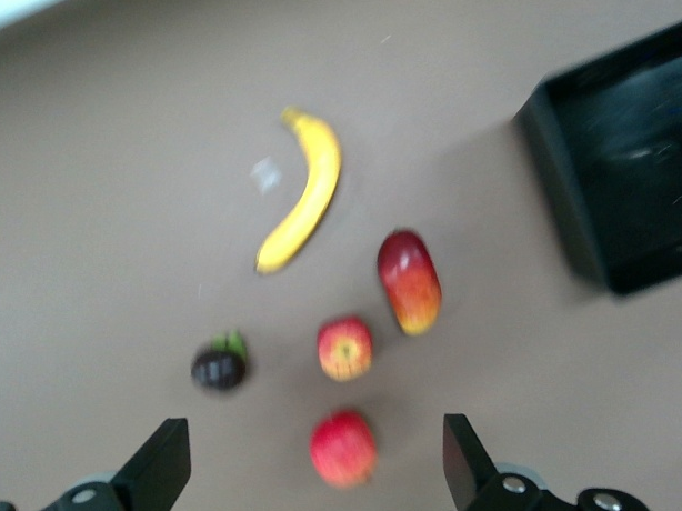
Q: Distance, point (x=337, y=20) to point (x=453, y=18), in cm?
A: 14
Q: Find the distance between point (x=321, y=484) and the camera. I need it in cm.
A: 54
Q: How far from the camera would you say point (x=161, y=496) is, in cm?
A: 13
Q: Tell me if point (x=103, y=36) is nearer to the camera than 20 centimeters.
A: No.
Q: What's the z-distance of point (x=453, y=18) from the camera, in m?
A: 0.51
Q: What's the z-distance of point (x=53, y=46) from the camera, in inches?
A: 20
